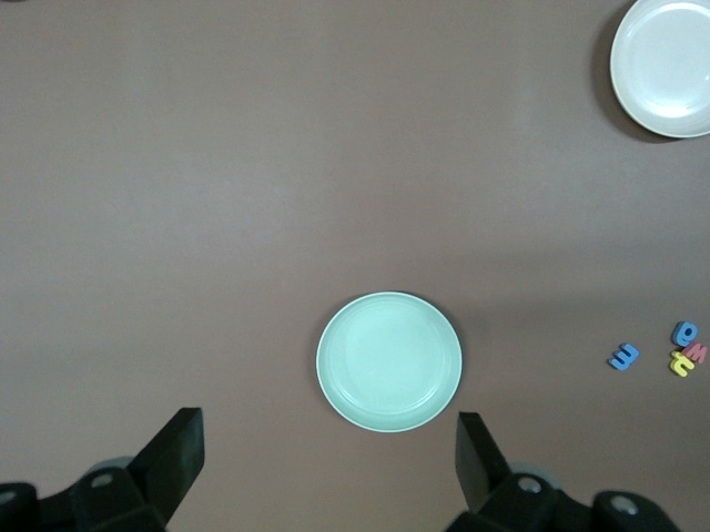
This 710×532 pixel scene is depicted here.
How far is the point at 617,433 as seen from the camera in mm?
623

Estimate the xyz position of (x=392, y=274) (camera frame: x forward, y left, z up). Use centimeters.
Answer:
(60.2, -4.7, -0.5)

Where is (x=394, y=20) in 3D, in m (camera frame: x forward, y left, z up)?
(0.567, -0.048, 0.332)

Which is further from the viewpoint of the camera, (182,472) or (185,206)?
(185,206)

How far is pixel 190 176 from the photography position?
59.1 cm

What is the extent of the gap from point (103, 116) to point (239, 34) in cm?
21.7

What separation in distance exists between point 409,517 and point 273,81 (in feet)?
2.156

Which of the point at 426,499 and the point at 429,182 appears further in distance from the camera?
the point at 426,499

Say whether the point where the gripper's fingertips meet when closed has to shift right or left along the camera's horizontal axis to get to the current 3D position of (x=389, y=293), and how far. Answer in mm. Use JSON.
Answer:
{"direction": "right", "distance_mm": 53}

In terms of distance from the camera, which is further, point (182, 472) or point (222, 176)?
point (222, 176)

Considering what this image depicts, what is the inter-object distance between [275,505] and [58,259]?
0.478 meters

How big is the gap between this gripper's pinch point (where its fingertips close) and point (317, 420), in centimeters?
49.1

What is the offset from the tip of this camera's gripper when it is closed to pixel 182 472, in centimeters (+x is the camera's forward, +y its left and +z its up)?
(-3.2, 4.4, 0.0)

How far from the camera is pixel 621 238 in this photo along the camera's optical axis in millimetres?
594

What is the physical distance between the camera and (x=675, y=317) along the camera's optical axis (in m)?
0.605

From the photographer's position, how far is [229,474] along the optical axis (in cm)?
63.7

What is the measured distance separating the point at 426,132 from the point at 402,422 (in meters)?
0.405

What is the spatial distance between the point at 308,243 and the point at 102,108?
336 millimetres

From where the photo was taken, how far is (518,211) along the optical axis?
59.1 cm

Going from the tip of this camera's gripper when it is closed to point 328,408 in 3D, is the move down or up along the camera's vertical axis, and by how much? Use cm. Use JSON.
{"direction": "down", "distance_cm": 13.8}

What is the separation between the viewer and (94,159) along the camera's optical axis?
23.23 inches

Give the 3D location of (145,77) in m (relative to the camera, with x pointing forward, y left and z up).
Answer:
(0.578, 0.288, 0.263)

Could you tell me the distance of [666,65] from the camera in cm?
56.1

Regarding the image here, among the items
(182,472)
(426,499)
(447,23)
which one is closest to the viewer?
(182,472)

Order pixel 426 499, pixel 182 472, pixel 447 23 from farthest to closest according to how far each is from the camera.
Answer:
1. pixel 426 499
2. pixel 447 23
3. pixel 182 472

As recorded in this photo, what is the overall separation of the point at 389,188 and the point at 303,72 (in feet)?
0.637

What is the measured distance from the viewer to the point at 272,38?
57.0cm
